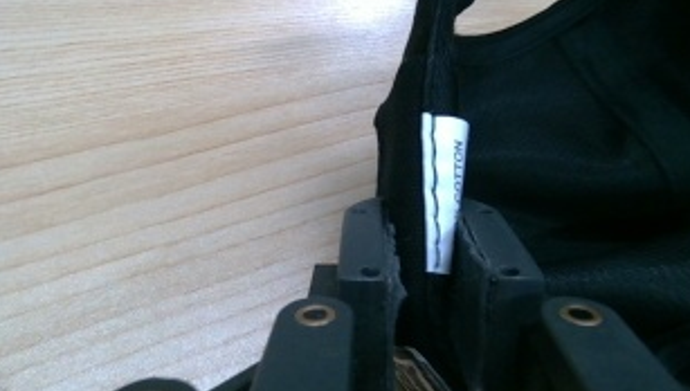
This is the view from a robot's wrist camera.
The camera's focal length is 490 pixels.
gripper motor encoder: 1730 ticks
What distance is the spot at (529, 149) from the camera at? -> It's roughly 0.124 m from the lens.
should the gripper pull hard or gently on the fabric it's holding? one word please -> gently
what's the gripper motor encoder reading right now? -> 1730 ticks
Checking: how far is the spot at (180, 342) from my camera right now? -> I'd estimate 0.120 m.
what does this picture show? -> a dark gripper is closed around the edge of a piece of black fabric with a white label, over a light wood surface.
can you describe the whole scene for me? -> a black piece of fabric, maybe a garment, lies on the right over a pale wood-grain surface. the two dark jaws of a gripper reach in from the bottom and pinch its edge, right by a white label with dark stitching and printed text. the left side of the surface is mostly empty.
